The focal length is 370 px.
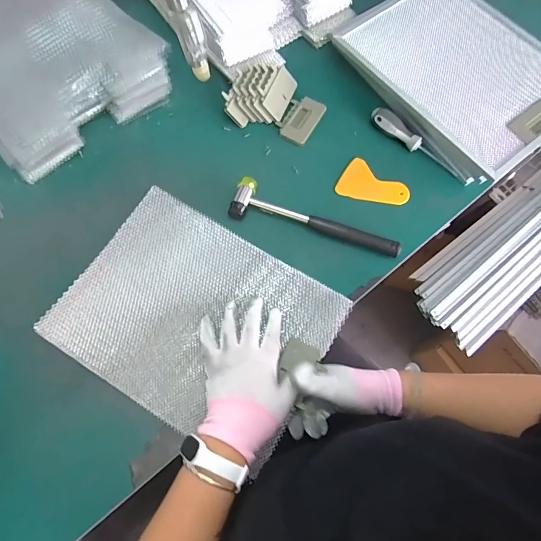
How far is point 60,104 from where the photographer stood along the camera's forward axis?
525mm

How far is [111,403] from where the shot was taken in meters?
0.49

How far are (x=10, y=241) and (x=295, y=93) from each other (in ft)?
1.58

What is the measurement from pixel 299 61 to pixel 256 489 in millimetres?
635

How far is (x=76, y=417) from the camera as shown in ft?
1.54

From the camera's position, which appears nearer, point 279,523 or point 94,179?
point 279,523

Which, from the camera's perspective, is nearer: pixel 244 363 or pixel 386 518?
pixel 386 518

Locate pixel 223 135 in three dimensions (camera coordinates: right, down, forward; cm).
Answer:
(-7.4, -21.3, 57.9)

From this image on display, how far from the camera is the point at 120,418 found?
19.20 inches

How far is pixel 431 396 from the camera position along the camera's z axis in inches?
16.53

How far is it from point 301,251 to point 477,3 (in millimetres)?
534

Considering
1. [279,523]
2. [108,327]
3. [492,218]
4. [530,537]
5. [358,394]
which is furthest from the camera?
[492,218]

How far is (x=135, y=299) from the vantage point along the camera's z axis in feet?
1.59

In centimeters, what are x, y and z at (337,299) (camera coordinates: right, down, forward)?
(8.9, 3.9, 49.1)

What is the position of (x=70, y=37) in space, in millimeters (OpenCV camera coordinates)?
(-299, -348, 548)

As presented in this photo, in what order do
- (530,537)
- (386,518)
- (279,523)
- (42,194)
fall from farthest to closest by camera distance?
(42,194) > (279,523) > (386,518) > (530,537)

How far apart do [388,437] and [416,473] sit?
6.0 centimetres

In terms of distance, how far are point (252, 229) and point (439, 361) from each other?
2.532 feet

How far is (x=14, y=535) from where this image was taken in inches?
15.94

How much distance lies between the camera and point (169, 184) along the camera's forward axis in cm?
55.7

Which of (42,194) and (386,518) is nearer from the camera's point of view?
(386,518)

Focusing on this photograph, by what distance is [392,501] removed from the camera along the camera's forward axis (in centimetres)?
25.9

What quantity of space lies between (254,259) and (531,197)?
2.071ft
